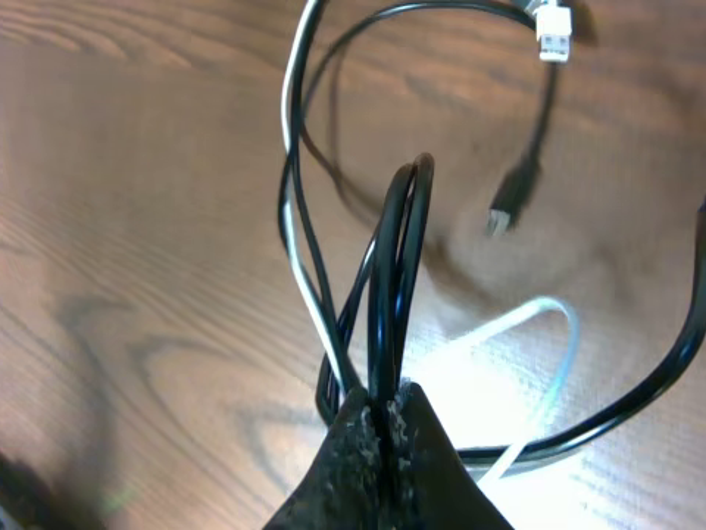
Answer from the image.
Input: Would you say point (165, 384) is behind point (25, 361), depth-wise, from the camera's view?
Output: Nope.
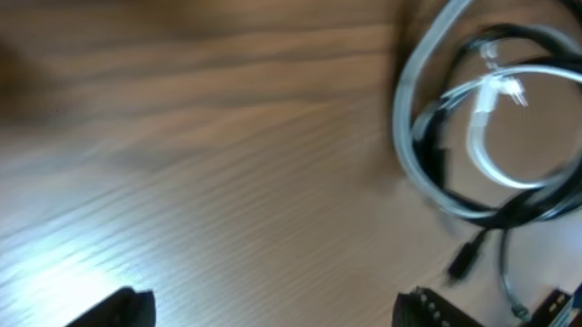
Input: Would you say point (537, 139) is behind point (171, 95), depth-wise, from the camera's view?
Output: Yep.
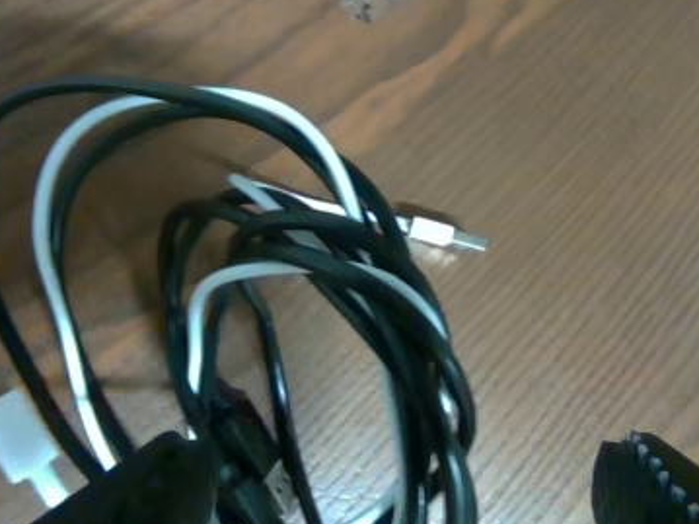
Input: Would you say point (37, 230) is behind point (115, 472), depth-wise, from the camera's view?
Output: Yep.
